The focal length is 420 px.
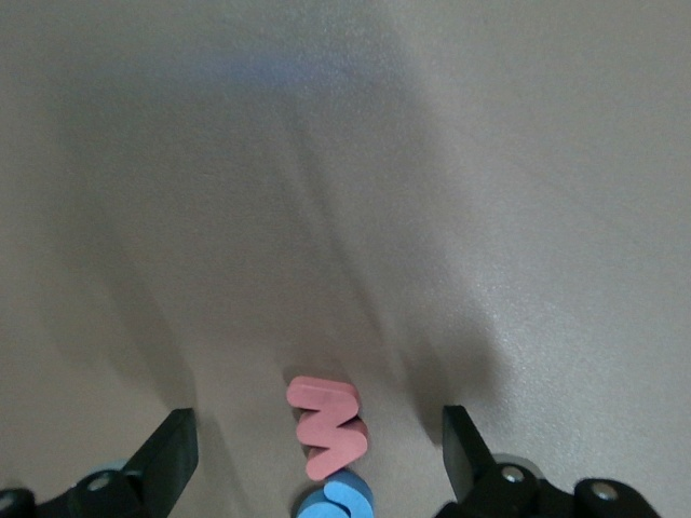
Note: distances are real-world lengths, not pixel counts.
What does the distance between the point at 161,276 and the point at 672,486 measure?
0.193 metres

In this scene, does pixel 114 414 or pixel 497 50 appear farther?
pixel 114 414

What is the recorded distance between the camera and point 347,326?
14.7cm

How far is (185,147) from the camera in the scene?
0.482 feet

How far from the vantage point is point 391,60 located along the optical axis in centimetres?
13.8

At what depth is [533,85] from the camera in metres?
0.135

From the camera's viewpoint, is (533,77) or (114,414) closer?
(533,77)

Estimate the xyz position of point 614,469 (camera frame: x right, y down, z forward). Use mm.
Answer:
(92, 73, 143)

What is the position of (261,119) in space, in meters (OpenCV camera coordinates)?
(-0.030, -0.049, 0.144)

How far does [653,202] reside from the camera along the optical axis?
0.443ft

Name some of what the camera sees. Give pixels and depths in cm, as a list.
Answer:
- pink letter (328, 426): 14.3 cm

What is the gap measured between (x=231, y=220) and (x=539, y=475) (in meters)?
0.141

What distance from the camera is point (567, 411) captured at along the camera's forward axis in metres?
0.143

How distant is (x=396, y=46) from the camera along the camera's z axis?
0.138 meters

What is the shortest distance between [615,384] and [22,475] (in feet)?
0.738

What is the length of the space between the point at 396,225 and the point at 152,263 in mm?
89

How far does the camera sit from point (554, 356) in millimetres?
142
